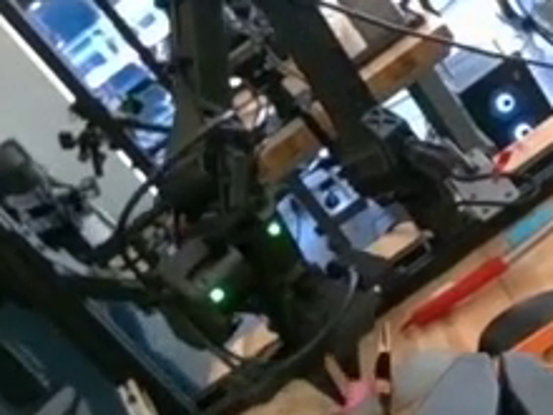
Q: Can you tell if the spot at pixel (250, 230) is more than 100 centimetres away from the camera?
A: No.
Q: The spot at pixel (373, 368) to the spot at pixel (204, 333), how far? Round it.
A: 20 centimetres.
Q: What is the Euclidean distance between the spot at pixel (260, 204) and the spot at pixel (285, 401)? Round it.
A: 27 centimetres.
Q: Camera-to-spot at pixel (373, 368) range? Round it.
A: 79 centimetres.
Q: Camera distance of the spot at pixel (204, 333)? Round it.
A: 66 centimetres.
